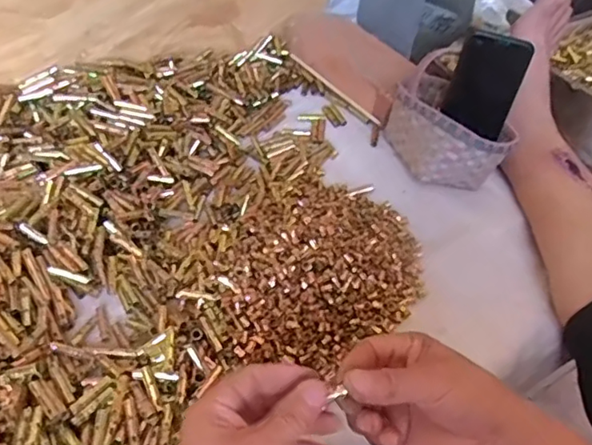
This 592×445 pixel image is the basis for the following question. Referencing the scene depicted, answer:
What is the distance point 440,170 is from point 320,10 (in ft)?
1.180

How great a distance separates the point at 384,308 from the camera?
0.560 meters

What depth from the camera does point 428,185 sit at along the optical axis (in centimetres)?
67.6

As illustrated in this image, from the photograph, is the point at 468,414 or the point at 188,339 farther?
the point at 188,339

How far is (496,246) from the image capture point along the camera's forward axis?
610 millimetres

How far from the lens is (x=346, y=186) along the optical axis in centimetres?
68.3

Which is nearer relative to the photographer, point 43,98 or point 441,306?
point 441,306

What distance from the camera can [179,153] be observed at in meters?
0.678

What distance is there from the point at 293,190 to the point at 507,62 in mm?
277

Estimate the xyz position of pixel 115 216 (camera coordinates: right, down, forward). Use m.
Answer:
(-0.192, -0.006, 0.596)

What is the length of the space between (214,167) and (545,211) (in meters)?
0.384

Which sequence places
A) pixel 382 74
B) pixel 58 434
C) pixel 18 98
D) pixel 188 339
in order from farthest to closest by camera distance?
1. pixel 382 74
2. pixel 18 98
3. pixel 188 339
4. pixel 58 434

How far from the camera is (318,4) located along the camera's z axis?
0.850m

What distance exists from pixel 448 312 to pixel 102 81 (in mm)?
493

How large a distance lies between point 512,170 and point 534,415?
1.223 feet

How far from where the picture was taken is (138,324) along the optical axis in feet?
1.790

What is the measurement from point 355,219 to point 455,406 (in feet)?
0.872

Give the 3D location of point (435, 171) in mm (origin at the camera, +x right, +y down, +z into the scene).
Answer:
(163, -59, 653)

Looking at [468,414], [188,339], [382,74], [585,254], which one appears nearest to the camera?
[468,414]

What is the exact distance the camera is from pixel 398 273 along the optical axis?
58.8 cm

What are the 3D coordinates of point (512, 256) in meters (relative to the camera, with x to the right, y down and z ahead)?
(0.234, 0.037, 0.606)

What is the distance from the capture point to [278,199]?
643 millimetres

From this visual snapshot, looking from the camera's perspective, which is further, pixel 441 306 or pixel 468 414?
pixel 441 306
